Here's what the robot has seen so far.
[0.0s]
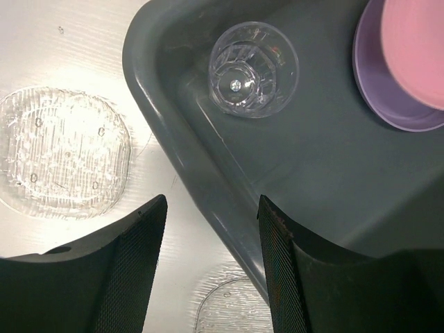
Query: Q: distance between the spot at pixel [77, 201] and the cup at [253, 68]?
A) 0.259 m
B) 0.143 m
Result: A) 0.259 m
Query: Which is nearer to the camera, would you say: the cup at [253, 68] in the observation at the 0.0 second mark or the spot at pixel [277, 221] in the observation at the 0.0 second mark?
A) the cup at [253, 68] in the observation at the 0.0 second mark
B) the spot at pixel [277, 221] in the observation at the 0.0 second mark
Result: B) the spot at pixel [277, 221] in the observation at the 0.0 second mark
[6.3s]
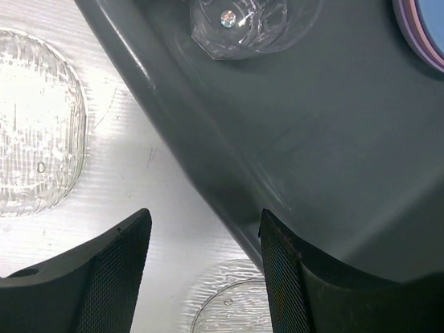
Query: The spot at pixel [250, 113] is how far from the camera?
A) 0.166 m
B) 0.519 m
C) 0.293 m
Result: C) 0.293 m
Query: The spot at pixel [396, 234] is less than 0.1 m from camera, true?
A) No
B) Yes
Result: A) No
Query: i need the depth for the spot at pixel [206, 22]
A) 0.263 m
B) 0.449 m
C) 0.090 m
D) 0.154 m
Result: A) 0.263 m
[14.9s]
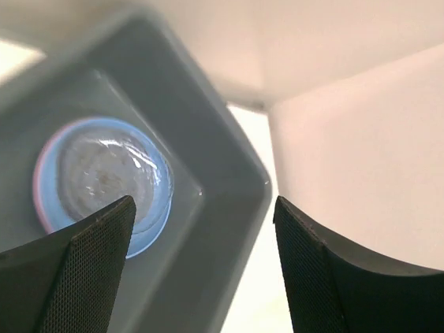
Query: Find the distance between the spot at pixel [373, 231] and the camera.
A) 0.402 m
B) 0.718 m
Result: B) 0.718 m
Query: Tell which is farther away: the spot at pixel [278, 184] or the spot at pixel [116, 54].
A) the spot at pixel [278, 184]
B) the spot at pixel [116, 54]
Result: A) the spot at pixel [278, 184]
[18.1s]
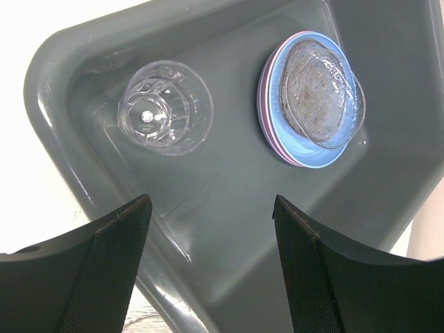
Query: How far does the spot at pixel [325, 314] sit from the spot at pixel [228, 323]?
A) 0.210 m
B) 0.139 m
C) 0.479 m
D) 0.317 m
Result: D) 0.317 m
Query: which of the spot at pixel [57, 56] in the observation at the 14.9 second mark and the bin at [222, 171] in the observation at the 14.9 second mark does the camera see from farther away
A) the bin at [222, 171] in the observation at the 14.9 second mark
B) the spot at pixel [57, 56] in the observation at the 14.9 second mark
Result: A) the bin at [222, 171] in the observation at the 14.9 second mark
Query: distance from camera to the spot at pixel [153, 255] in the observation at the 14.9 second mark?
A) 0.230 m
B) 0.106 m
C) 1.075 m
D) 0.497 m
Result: D) 0.497 m
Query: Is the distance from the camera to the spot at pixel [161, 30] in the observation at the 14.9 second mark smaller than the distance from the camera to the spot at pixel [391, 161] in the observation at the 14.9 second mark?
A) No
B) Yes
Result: B) Yes
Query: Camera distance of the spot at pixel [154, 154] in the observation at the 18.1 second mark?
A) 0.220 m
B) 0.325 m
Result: B) 0.325 m
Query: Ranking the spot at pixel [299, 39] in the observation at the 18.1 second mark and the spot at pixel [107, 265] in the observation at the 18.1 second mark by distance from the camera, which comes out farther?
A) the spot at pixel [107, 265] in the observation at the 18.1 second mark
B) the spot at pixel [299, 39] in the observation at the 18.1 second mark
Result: B) the spot at pixel [299, 39] in the observation at the 18.1 second mark
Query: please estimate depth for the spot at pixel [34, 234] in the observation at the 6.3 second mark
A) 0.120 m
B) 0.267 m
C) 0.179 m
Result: B) 0.267 m
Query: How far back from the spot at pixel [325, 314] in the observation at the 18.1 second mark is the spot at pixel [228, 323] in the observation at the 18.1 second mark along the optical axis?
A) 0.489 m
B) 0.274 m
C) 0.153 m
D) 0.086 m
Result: B) 0.274 m
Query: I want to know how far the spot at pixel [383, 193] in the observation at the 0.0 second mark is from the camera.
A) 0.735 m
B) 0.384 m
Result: B) 0.384 m
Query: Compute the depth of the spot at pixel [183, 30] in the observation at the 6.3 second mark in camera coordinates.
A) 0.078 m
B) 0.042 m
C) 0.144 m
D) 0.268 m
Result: D) 0.268 m
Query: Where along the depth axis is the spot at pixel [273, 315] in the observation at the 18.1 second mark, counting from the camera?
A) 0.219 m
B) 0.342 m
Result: B) 0.342 m
